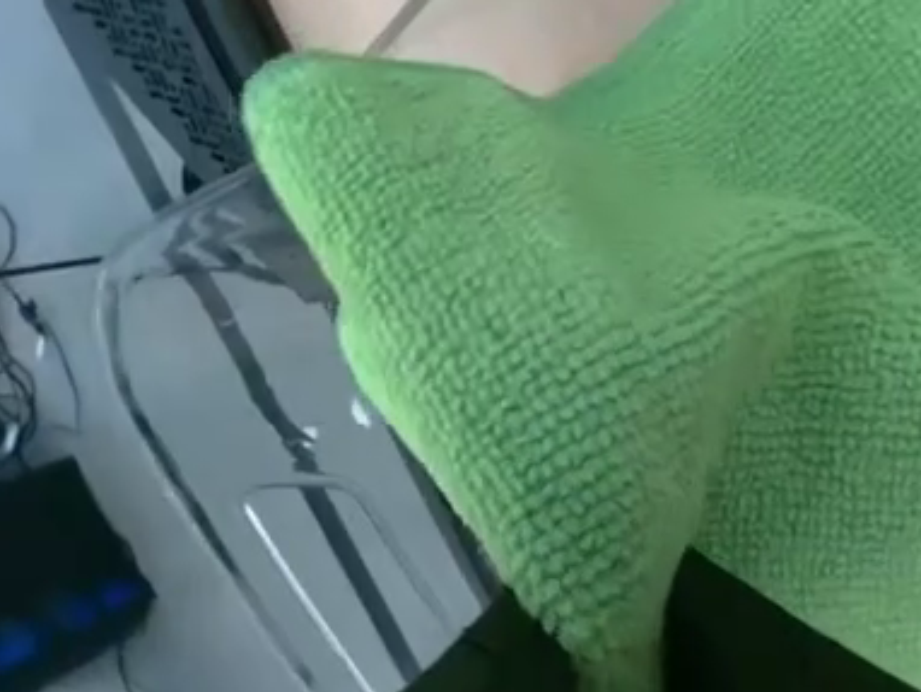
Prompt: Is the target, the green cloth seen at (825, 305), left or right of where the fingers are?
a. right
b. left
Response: a. right

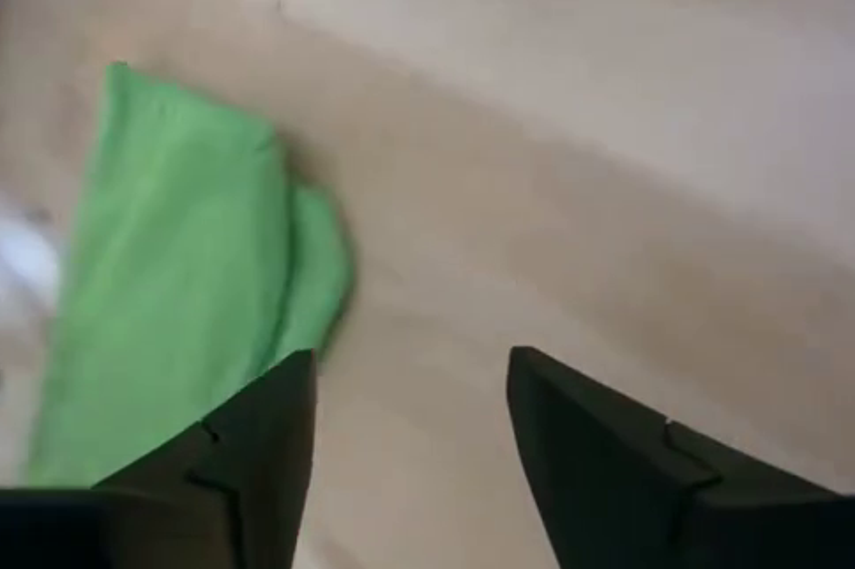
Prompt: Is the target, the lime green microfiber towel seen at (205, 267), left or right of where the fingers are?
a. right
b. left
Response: b. left

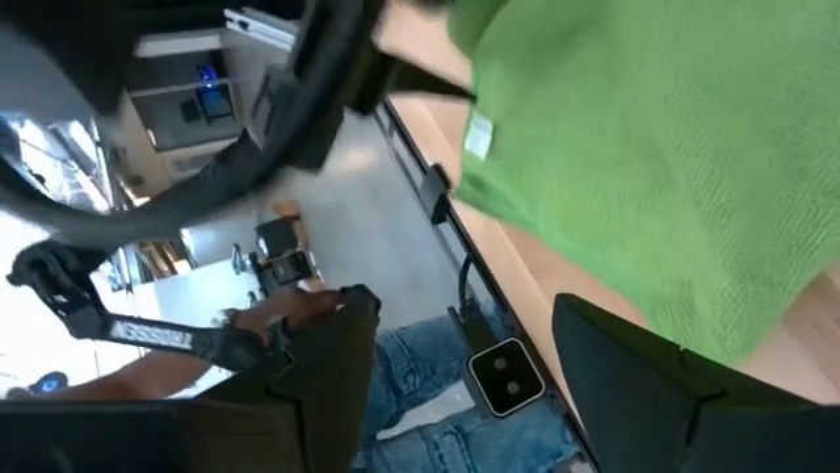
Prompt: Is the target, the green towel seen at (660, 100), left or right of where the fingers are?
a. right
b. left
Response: a. right

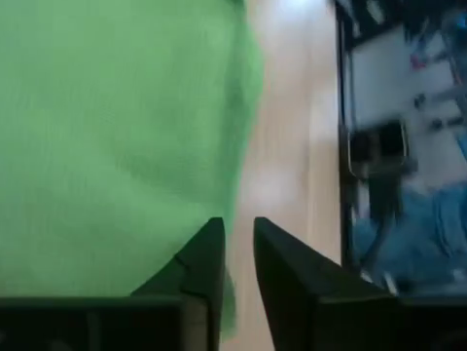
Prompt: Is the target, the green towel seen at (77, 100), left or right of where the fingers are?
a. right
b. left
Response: b. left

